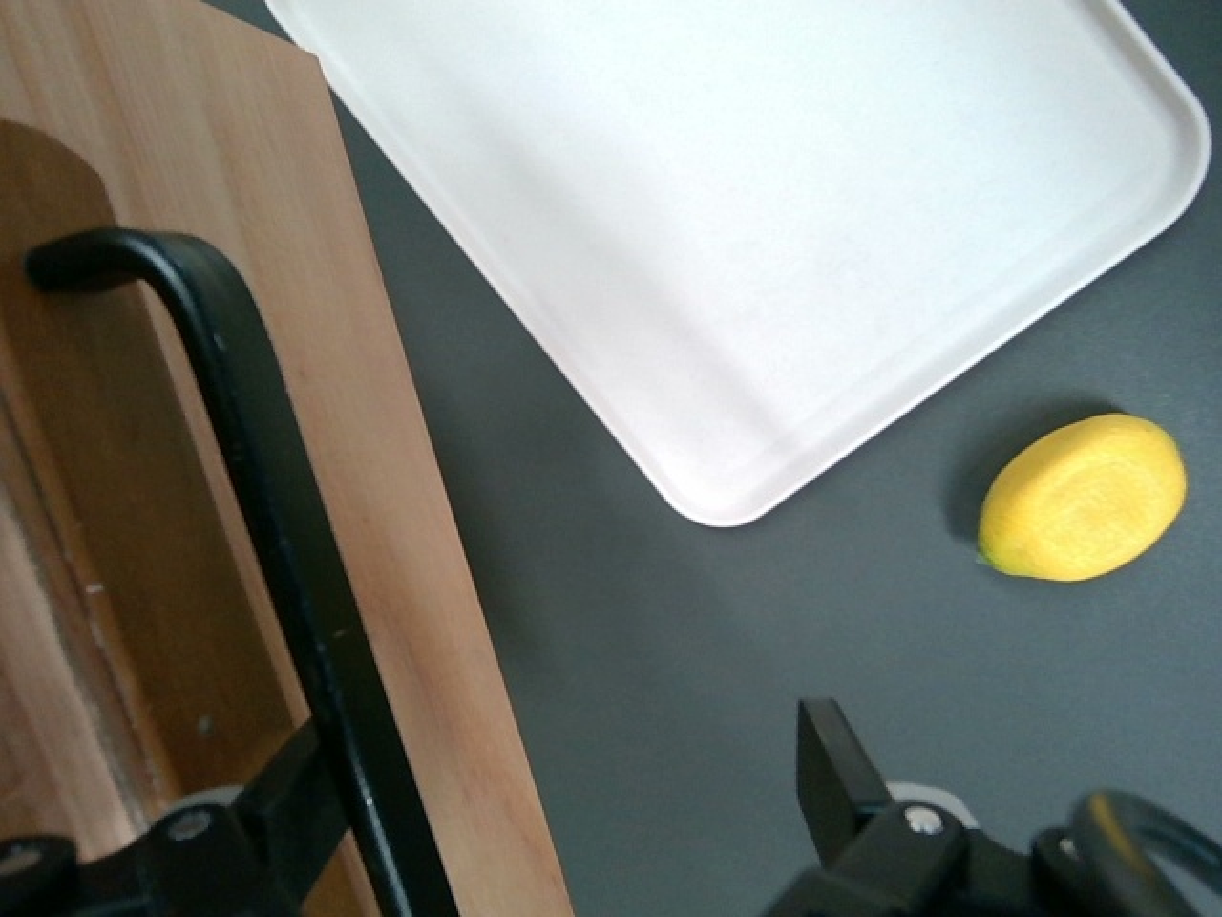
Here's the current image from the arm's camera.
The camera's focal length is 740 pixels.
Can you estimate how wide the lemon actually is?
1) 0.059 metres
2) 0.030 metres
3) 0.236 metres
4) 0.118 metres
1
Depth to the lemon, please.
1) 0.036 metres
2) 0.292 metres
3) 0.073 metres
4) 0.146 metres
2
